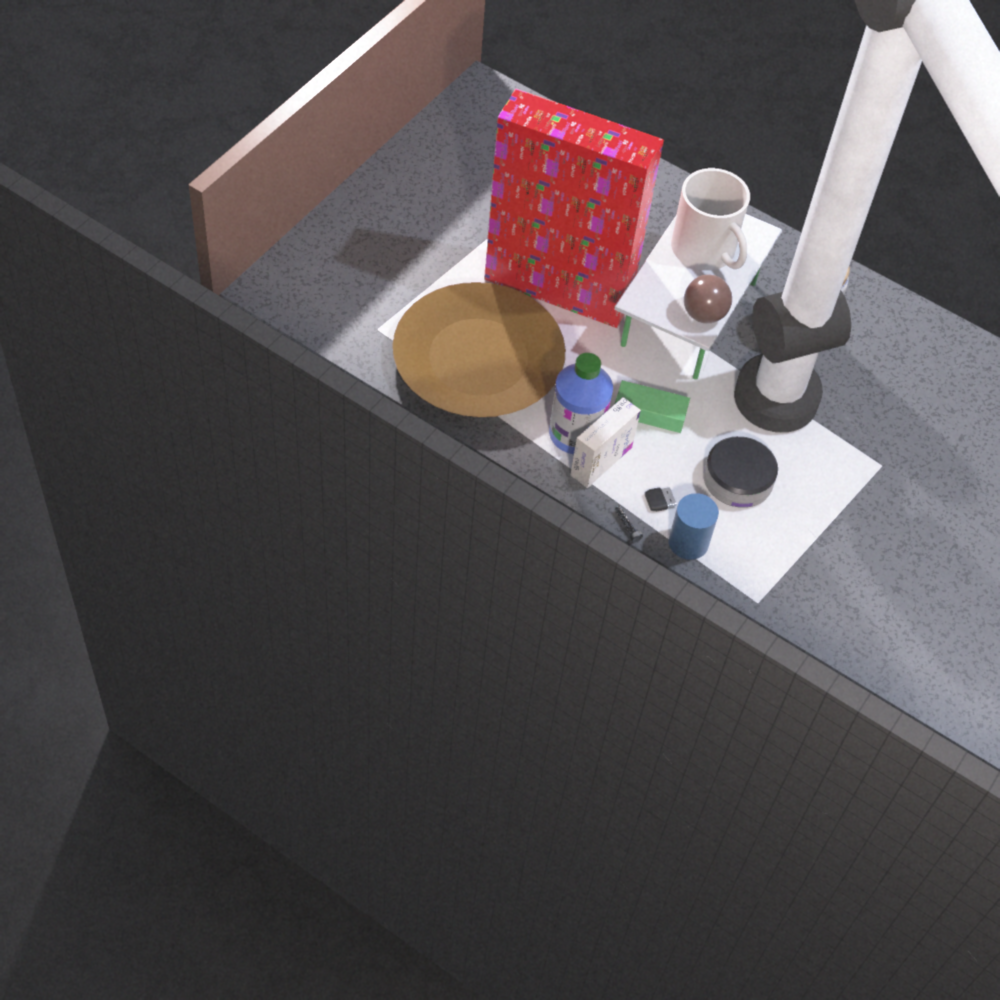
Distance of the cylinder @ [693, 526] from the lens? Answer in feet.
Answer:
~6.2ft
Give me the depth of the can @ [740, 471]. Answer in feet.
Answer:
~6.5ft
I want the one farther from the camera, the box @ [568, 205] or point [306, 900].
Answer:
point [306, 900]
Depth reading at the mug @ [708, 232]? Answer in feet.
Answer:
~6.7ft
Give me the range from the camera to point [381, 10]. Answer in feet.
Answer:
~11.7ft
